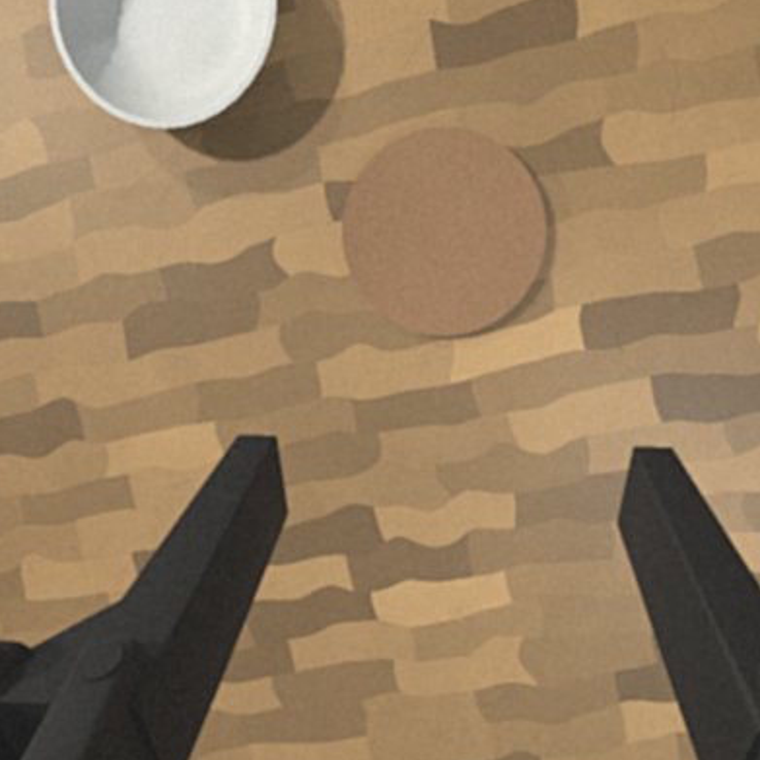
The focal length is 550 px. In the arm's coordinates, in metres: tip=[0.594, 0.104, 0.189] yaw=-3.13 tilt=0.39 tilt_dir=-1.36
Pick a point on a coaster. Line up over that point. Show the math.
Coaster: pixel (444, 232)
Spot straight below the gripper: (481, 377)
Offset right in the picture ≈ -0.019 m
Offset up in the picture ≈ 0.069 m
Picture right, in the arm's axes = (cos(yaw), sin(yaw)) = (cos(-3.13), sin(-3.13)) = (-1.000, -0.012)
Picture up, in the arm's axes = (-sin(yaw), cos(yaw)) = (0.012, -1.000)
Move = offset right × picture right + offset up × picture up = -0.019 × (-1.000, -0.012) + 0.069 × (0.012, -1.000) = (0.020, -0.069) m
Target = tip + move = (0.594, 0.104) + (0.020, -0.069) = (0.614, 0.035) m
Distance to move = √(0.020² + (-0.069)²) = 0.072 m
Lined up already (within 0.02 m)? 0.072 ≥ 0.02, so no
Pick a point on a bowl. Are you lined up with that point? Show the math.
Bowl: pixel (162, 6)
Spot straight below the gripper: (481, 377)
Offset right in the picture ≈ -0.156 m
Offset up in the picture ≈ 0.171 m
Picture right, in the arm's axes = (cos(yaw), sin(yaw)) = (cos(-3.13), sin(-3.13)) = (-1.000, -0.012)
Picture up, in the arm's axes = (-sin(yaw), cos(yaw)) = (0.012, -1.000)
Move = offset right × picture right + offset up × picture up = -0.156 × (-1.000, -0.012) + 0.171 × (0.012, -1.000) = (0.158, -0.169) m
Target = tip + move = (0.594, 0.104) + (0.158, -0.169) = (0.752, -0.065) m
Distance to move = √(0.158² + (-0.169)²) = 0.231 m
Lined up (within 0.02 m)? 0.231 ≥ 0.02, so no
